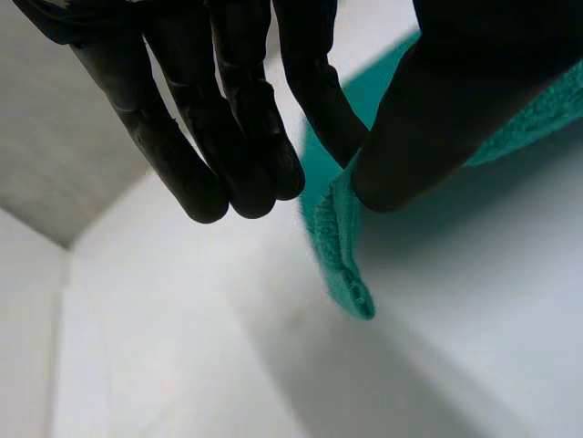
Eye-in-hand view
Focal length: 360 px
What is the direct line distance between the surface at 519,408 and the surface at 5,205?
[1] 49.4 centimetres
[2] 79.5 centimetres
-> 2
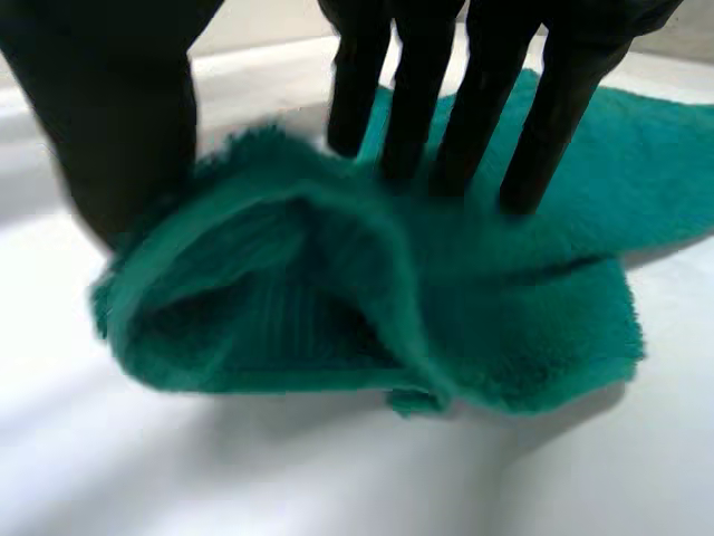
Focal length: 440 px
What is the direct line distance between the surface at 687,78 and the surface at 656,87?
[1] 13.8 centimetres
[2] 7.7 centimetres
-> 2
